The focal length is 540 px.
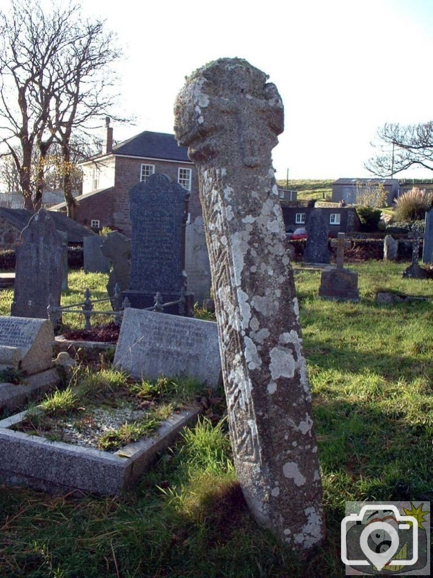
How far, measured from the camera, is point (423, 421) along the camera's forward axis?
14.5ft

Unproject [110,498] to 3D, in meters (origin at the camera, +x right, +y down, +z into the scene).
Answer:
(-0.70, 1.39, 3.58)

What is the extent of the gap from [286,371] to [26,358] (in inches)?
133

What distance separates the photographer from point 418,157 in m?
39.2

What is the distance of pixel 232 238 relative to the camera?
119 inches

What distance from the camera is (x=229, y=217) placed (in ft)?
9.95

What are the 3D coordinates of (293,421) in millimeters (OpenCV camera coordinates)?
(419, 717, 2932)

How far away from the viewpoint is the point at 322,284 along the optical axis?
1187 centimetres

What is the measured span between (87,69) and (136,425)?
92.5 feet

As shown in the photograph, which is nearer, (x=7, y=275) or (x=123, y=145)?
(x=7, y=275)

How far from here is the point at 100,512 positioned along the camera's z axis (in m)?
3.40

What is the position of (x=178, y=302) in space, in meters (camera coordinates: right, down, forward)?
(-0.61, 0.21, 8.67)

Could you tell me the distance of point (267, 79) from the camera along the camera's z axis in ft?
10.8

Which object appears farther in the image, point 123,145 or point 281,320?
point 123,145

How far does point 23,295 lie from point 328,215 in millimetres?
33245

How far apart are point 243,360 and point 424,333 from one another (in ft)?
18.4

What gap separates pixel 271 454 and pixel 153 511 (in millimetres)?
948

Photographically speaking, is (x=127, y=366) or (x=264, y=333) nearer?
(x=264, y=333)

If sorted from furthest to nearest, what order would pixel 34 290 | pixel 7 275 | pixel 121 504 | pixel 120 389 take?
pixel 7 275, pixel 34 290, pixel 120 389, pixel 121 504

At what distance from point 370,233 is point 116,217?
50.2 feet

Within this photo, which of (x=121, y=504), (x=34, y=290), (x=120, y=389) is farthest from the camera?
(x=34, y=290)

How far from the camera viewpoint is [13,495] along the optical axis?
3736 millimetres

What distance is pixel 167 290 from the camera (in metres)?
9.09
